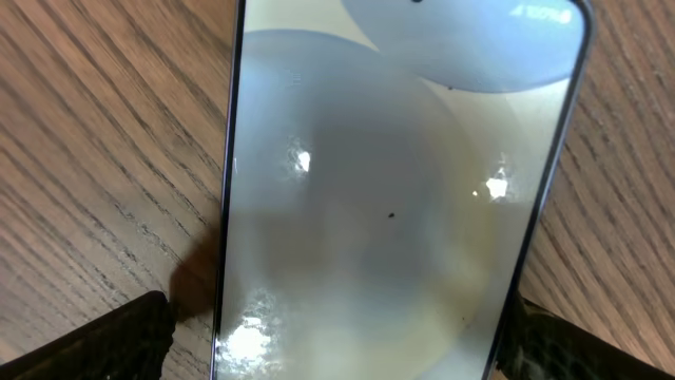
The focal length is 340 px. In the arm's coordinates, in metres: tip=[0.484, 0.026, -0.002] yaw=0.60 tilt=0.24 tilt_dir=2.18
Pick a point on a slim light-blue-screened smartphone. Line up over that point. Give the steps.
Slim light-blue-screened smartphone: at (390, 211)
Spot straight below the gripper: (335, 311)
Gap right in the image ≈ 0.013 m
Gap up in the image ≈ 0.030 m
Image right, in the arm's axes = (cos(yaw), sin(yaw)) = (cos(0.60), sin(0.60)) = (0.825, 0.565)
Image up, in the arm's axes = (-sin(yaw), cos(yaw)) = (-0.565, 0.825)
Move = gap right × image right + gap up × image up = 0.013 × (0.825, 0.565) + 0.030 × (-0.565, 0.825) = (-0.006, 0.032) m
Goal = tip + move = (0.484, 0.026) + (-0.006, 0.032) = (0.478, 0.058) m
Length of the move = √((-0.006)² + 0.032²) = 0.033 m
Already lined up (within 0.02 m)? 0.033 ≥ 0.02, so no
